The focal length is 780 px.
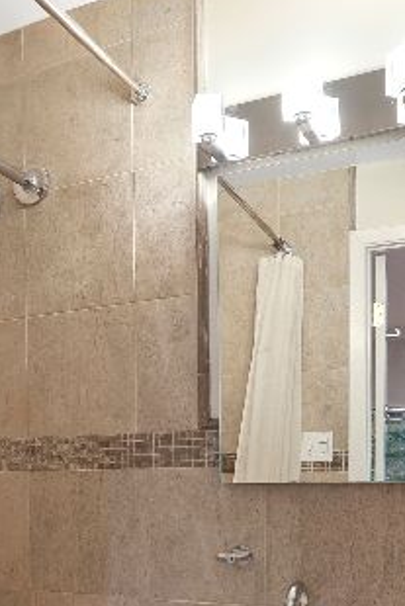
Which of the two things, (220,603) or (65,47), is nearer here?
(220,603)

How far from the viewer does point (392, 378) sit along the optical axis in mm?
1649

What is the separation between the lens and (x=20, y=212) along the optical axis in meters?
2.07

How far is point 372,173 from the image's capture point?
5.76 ft

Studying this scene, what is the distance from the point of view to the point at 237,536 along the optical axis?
1706mm

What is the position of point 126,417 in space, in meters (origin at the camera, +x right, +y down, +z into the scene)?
(-0.19, 0.28, 1.86)

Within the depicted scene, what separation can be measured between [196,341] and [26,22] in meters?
0.99

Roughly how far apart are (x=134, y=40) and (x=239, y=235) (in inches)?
23.1

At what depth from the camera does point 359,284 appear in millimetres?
1716

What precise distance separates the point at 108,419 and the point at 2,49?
1058 millimetres

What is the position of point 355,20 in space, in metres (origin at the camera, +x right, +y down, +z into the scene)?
(0.32, -0.59, 1.83)

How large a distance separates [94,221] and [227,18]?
21.9 inches

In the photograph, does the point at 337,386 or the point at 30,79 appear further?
the point at 30,79

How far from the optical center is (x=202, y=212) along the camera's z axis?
188cm

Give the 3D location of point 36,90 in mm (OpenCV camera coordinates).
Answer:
(-444, -549, 2116)

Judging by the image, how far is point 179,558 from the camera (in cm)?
175

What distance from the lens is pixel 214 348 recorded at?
5.99 ft

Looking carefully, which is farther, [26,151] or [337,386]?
[26,151]

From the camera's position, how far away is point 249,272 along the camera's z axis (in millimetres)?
1820

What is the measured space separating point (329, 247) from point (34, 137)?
2.78 ft

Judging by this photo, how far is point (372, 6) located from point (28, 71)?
0.88 metres
